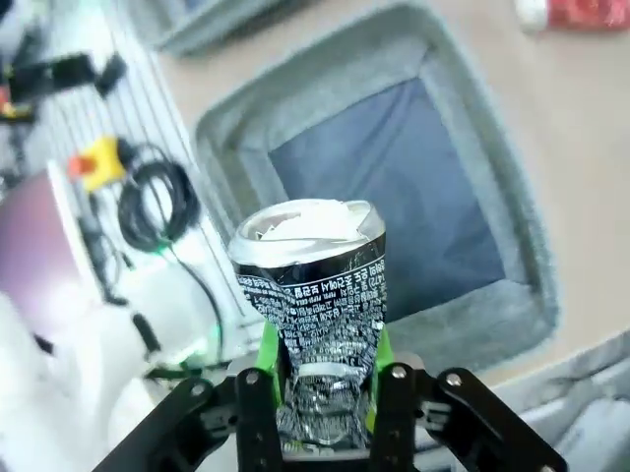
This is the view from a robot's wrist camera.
camera to the black can seen at (315, 266) distance pls
Give it in metres.
0.108

Would the spot at (126, 346) be more than 0.7m from the camera in this shot? Yes or no?
No.

Determine whether the spot at (86, 228) is positioned at a distance of less than 0.28m from the camera. Yes or no?
No.

